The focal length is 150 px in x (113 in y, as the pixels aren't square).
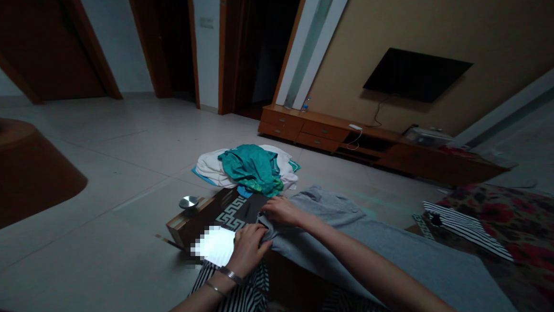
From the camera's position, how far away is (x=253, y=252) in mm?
302

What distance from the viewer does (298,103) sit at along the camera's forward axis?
1.967 m

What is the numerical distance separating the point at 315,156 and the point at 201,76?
2.190 meters

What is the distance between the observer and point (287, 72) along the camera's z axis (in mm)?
1804

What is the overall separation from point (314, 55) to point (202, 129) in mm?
1698

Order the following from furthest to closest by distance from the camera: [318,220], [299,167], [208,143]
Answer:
[208,143] > [299,167] > [318,220]

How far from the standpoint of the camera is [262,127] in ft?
6.074

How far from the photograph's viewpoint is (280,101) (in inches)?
79.95

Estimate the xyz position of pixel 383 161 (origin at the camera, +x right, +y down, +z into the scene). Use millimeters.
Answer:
(1251, 92, 1769)

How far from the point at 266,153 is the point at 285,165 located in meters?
0.110

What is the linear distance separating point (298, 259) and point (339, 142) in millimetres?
1643

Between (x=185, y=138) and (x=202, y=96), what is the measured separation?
1.265 m

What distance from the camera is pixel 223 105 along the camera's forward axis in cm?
248.3

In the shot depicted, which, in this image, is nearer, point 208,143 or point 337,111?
point 208,143

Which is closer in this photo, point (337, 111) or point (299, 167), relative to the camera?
point (299, 167)

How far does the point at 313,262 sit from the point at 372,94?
217.8 centimetres

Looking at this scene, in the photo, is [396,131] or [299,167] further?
[396,131]

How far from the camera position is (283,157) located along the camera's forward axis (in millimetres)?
756

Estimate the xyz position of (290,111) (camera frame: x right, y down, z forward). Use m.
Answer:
(0.177, -0.791, 2.055)

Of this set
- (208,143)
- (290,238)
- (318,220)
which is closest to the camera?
(318,220)

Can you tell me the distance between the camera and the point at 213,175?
0.558 meters

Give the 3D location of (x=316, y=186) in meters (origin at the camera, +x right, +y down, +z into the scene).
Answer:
(0.158, 0.163, 0.600)

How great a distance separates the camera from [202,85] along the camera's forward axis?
2.305 meters
